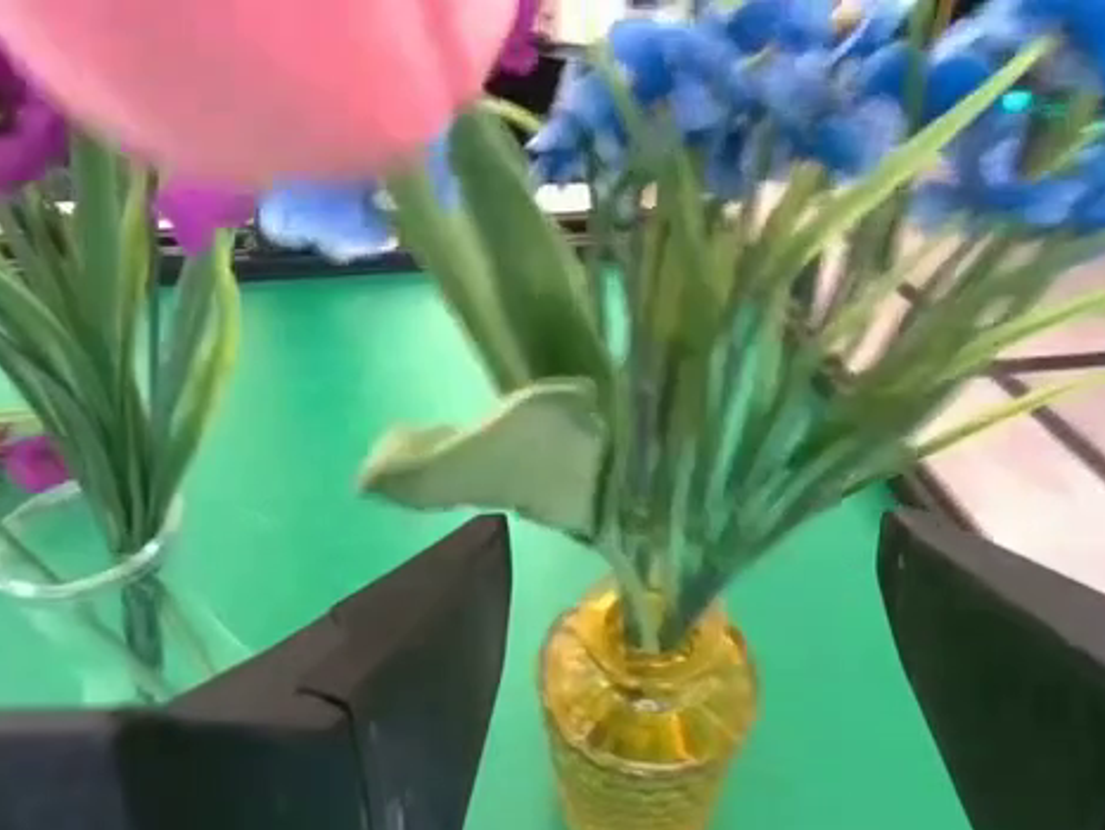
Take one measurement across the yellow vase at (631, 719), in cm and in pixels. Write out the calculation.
Actual size ≈ 6.8 cm
Endpoints: (544, 719), (755, 719)
Apparent size = 755 - 544 = 211 px
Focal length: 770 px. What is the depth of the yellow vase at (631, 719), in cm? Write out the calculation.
Depth = focal length * actual size / apparent size = 770 * 6.8 / 211 = 24.8 cm
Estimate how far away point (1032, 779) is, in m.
0.073
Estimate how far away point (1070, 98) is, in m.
0.168
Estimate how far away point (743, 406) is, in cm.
20.7
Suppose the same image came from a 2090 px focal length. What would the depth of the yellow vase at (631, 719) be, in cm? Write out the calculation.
Depth = focal length * actual size / apparent size = 2090 * 6.8 / 211 = 67.4 cm
